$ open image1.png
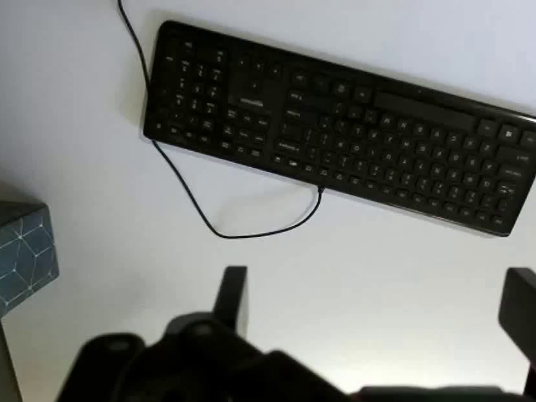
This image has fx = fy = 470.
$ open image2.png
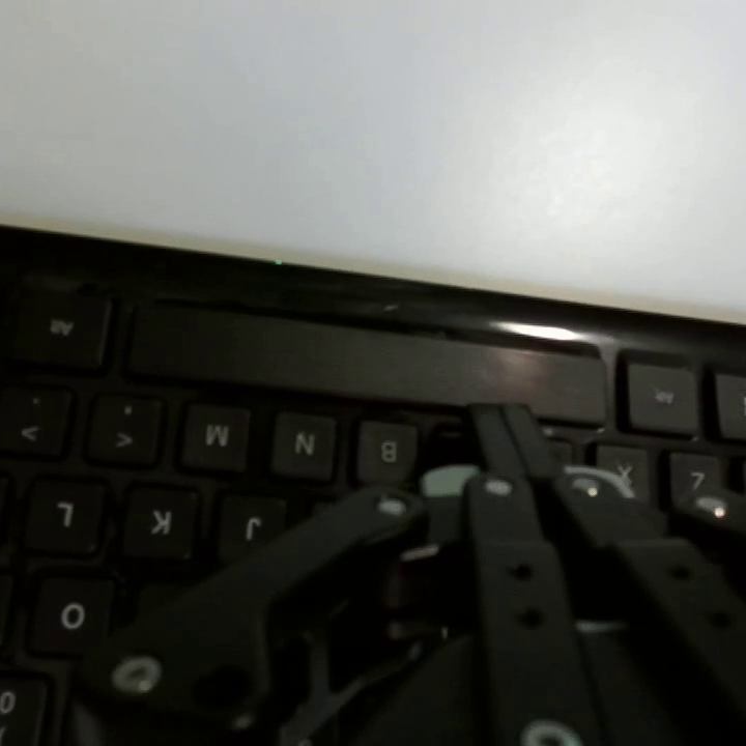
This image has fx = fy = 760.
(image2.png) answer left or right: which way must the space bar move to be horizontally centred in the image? right
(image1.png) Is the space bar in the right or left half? right
